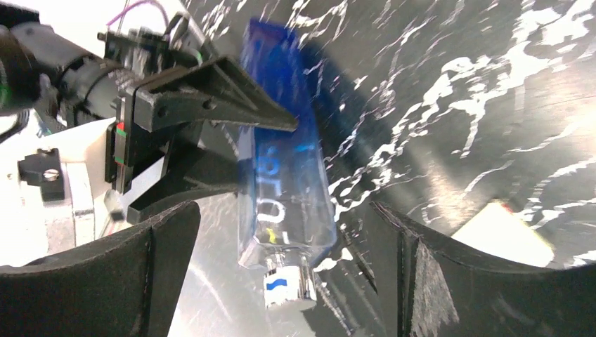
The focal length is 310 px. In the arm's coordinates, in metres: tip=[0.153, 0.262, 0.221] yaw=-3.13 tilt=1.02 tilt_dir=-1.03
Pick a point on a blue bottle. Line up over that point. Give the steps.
Blue bottle: at (286, 228)
Spot straight below the gripper: (416, 181)
Offset right in the picture ≈ -0.034 m
Offset up in the picture ≈ -0.023 m
Picture right, in the arm's axes = (cos(yaw), sin(yaw)) = (cos(-3.13), sin(-3.13)) = (-1.000, -0.012)
Picture up, in the arm's axes = (-sin(yaw), cos(yaw)) = (0.012, -1.000)
Move = offset right × picture right + offset up × picture up = -0.034 × (-1.000, -0.012) + (-0.023) × (0.012, -1.000) = (0.034, 0.023) m
Target = tip + move = (0.153, 0.262) + (0.034, 0.023) = (0.187, 0.285) m
Length of the move = √(0.034² + 0.023²) = 0.041 m
Lined up before the move (within 0.02 m)? 0.041 ≥ 0.02, so no
